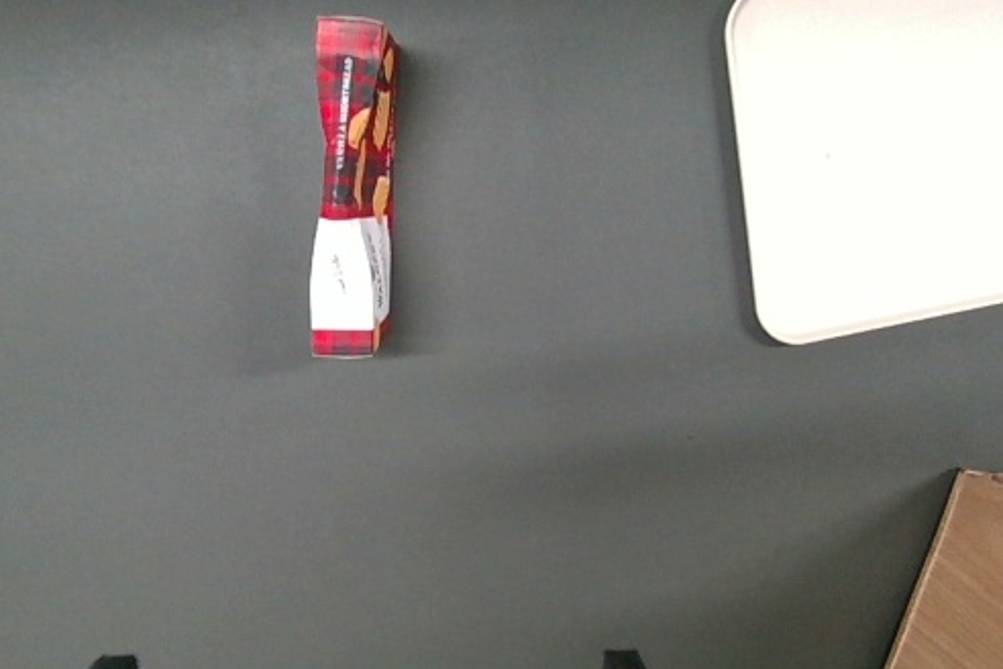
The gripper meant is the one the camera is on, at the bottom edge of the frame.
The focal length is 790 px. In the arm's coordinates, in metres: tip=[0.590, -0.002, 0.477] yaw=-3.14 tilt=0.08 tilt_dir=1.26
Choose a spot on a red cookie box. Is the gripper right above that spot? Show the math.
Red cookie box: at (353, 192)
Going straight down, the gripper lands at: (418, 328)
Error right in the image ≈ -0.038 m
Error up in the image ≈ 0.101 m
Image right, in the arm's axes = (cos(yaw), sin(yaw)) = (cos(-3.14), sin(-3.14)) = (-1.000, -0.002)
Image up, in the arm's axes = (-sin(yaw), cos(yaw)) = (0.002, -1.000)
Move = error right × image right + error up × image up = -0.038 × (-1.000, -0.002) + 0.101 × (0.002, -1.000) = (0.038, -0.101) m
Goal = tip + move = (0.590, -0.002) + (0.038, -0.101) = (0.628, -0.103) m
Distance to move = √(0.038² + (-0.101)²) = 0.108 m
Lined up (within 0.02 m)? 0.108 ≥ 0.02, so no
